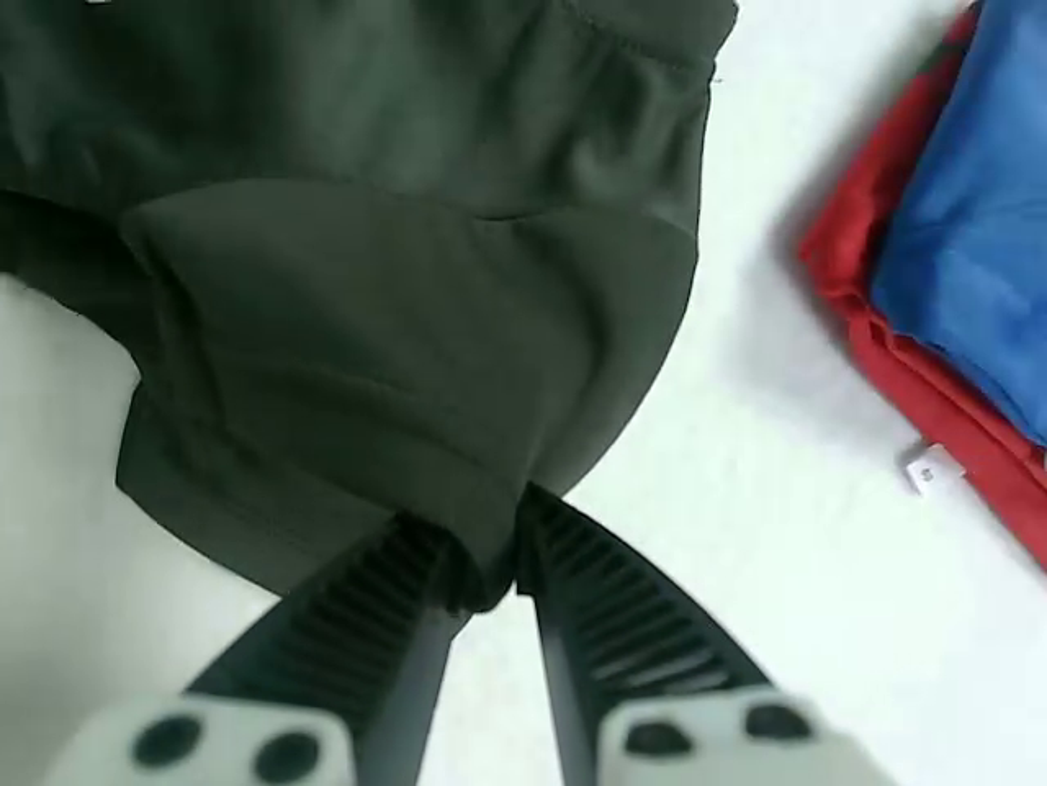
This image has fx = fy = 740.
Is the white label at pixel 933,470's width bigger than 3 centimetres? Return a boolean.
False
Kindly provide the distance between the white label at pixel 933,470 and the cloth at pixel 954,416. Round it. Spell it out.
Two centimetres
Quick one: depth of the white label at pixel 933,470? Round it. Spell it out.
Twenty-five centimetres
